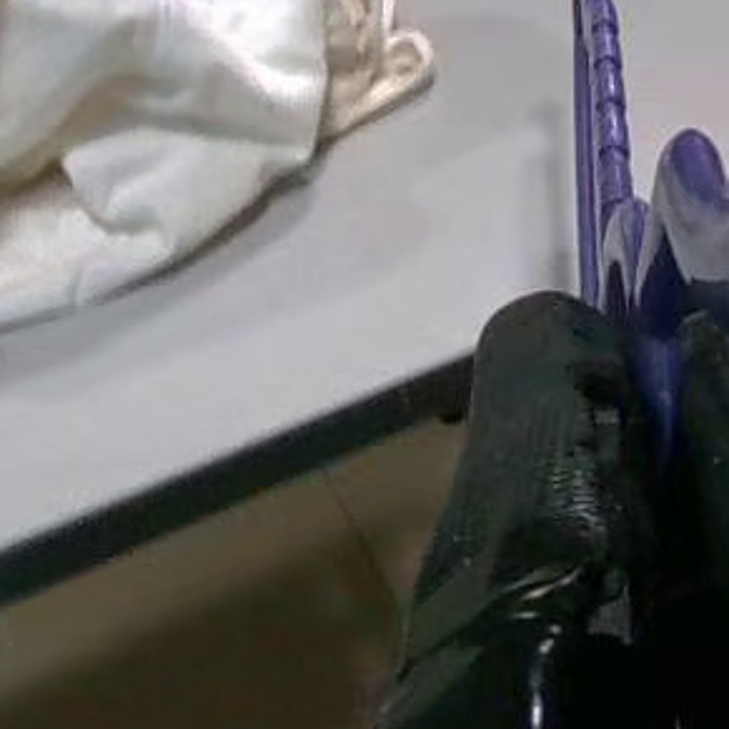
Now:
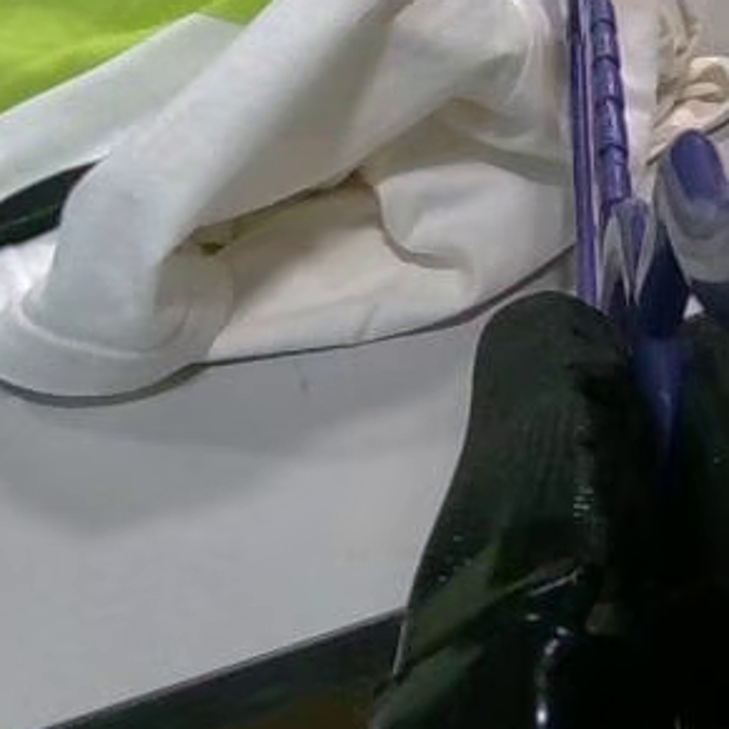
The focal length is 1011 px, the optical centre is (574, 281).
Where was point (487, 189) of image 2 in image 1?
[167, 153]
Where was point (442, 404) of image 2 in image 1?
[134, 349]
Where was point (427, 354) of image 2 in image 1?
[124, 310]
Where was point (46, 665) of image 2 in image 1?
out of view
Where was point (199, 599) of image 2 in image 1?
out of view
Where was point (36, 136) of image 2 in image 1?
out of view
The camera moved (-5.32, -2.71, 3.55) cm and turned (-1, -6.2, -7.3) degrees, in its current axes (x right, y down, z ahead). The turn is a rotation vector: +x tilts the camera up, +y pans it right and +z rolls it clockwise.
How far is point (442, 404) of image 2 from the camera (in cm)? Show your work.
In image 1: (134, 349)
Lens distortion: small
Without the rotation = (134, 349) rotated by (1, 6.2, 7.3) degrees = (255, 282)
Disparity in x = 255 - 442 = -187 px
Pixels from centre = 255 - 574 = -319 px
Depth = (focal length · move right - pixels from centre · move ahead) / disparity = (1011 · (-5.32) - (-319) · 3.55) / (-187) = (-5378.52 - (-1132.45)) / (-187) = -4246.07 / (-187) = 22.7 cm
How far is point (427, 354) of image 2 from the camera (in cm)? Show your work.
In image 1: (124, 310)
Lens distortion: small
Without the rotation = (124, 310) rotated by (1, 6.2, 7.3) degrees = (250, 243)
Disparity in x = 250 - 427 = -177 px
Pixels from centre = 250 - 574 = -324 px
Depth = (focal length · move right - pixels from centre · move ahead) / disparity = (1011 · (-5.32) - (-324) · 3.55) / (-177) = (-5378.52 - (-1150.2)) / (-177) = -4228.32 / (-177) = 23.9 cm
